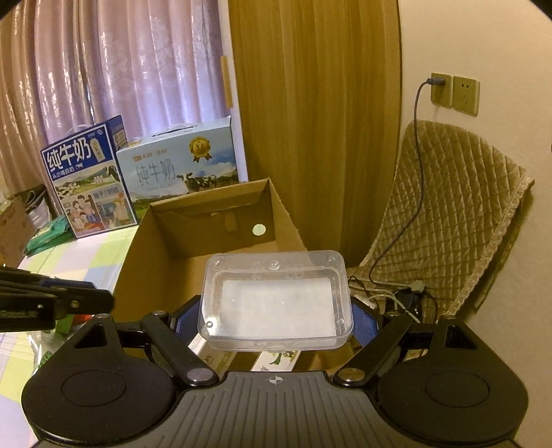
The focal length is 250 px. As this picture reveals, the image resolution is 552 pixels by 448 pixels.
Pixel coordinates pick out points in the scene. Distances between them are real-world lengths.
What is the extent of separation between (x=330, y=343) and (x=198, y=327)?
6.3cm

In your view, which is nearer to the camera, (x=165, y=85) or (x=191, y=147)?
(x=191, y=147)

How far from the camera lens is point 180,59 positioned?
110.0cm

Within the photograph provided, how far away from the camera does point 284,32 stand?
50.9 cm

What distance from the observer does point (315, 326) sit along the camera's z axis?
0.114 metres

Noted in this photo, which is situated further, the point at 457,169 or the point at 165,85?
the point at 165,85

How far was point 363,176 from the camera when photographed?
0.807m

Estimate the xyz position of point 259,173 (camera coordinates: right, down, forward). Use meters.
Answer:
(-0.043, -0.187, 0.732)

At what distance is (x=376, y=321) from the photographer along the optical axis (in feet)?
0.314

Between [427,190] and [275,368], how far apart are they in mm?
581

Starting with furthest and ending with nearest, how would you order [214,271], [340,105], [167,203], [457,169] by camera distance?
[340,105]
[457,169]
[167,203]
[214,271]

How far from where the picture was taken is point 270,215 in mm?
464

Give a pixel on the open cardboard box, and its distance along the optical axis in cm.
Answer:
[210, 220], 44.1 cm

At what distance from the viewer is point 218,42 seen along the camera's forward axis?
1.072m

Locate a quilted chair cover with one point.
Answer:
(455, 220)

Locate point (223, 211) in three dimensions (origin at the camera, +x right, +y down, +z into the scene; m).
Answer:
(-0.088, -0.046, 0.436)

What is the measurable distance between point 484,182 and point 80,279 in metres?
0.890

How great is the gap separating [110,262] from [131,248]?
10.19 inches

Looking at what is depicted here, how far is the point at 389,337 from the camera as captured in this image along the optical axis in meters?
0.073

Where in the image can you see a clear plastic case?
[276,299]
